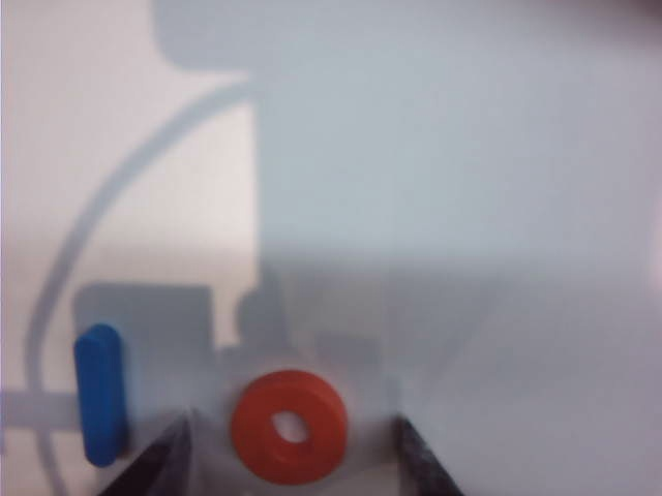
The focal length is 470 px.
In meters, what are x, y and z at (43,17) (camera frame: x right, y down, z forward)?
(-0.053, -0.041, 0.084)

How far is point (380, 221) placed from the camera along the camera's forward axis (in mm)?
92

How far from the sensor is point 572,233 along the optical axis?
0.090 metres

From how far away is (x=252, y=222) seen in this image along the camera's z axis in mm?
93

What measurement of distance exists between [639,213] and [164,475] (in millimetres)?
97

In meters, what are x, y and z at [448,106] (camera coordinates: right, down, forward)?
(0.020, -0.025, 0.085)

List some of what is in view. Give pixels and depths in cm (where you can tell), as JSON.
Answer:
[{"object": "light blue bar", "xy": [101, 393], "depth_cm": 9.9}, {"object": "red ring letter", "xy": [288, 426]}]

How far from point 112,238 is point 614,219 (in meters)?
0.098

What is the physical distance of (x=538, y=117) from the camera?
0.277 ft

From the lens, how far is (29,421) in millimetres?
110

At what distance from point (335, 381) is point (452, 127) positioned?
58 mm

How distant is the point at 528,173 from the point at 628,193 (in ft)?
0.062

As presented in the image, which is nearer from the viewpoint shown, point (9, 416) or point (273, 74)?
point (273, 74)

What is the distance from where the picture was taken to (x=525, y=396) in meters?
0.101

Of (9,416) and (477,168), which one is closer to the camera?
(477,168)

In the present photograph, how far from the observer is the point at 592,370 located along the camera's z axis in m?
0.098

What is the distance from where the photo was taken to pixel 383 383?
102 mm
